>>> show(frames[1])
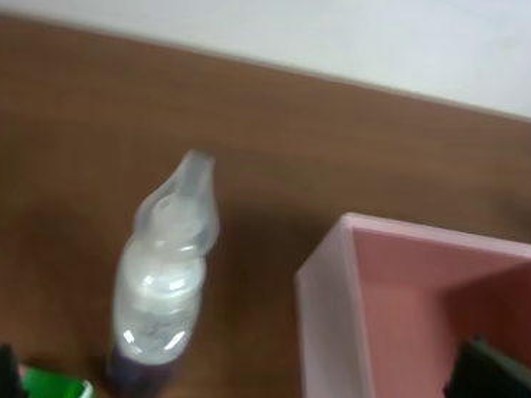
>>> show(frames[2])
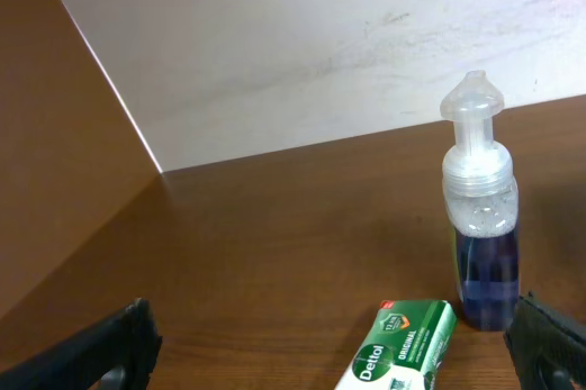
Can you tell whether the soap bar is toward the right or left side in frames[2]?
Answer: Right
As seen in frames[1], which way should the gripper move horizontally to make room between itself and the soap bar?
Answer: Right
